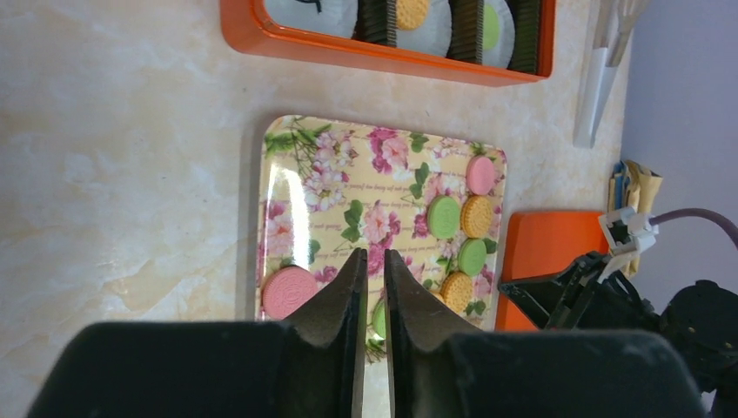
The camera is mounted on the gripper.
| the tray near (x=354, y=176) depth estimate | 12.6 inches |
| tool tip to the green cookie near (x=444, y=211) | 9.8 inches |
| the pink cookie near (x=291, y=287) horizontal side vs hand | Left |
| left or right the orange cookie near (x=478, y=206) | Right |
